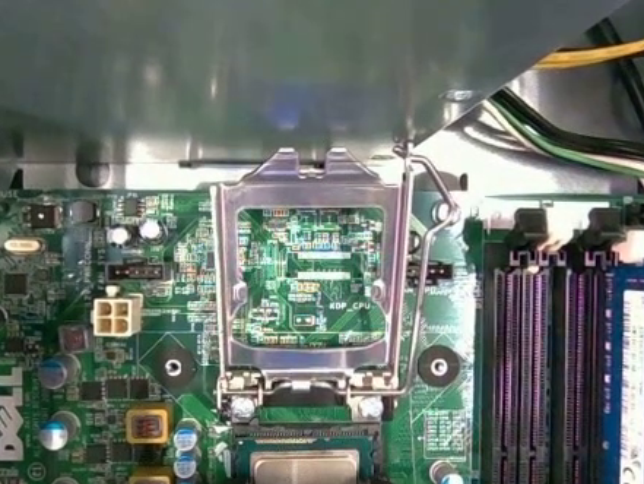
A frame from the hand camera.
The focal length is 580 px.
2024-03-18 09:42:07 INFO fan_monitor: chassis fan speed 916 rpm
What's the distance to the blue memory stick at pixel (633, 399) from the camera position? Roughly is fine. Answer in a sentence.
The z-distance from the camera to the blue memory stick at pixel (633, 399) is 15 cm.

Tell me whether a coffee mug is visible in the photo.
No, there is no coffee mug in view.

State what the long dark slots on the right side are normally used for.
They are normally used to hold memory modules.

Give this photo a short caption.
Inside an open desktop computer

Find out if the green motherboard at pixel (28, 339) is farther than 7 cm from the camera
yep

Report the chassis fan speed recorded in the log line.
The chassis fan speed was 916 rpm.

